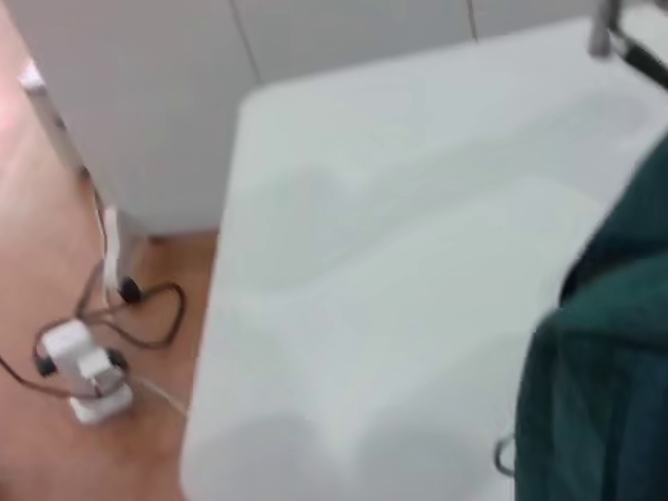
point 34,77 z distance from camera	212.2 cm
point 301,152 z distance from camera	62.9 cm
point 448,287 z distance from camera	49.4 cm
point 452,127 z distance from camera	61.5 cm
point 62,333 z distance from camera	147.2 cm
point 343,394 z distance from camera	44.9 cm
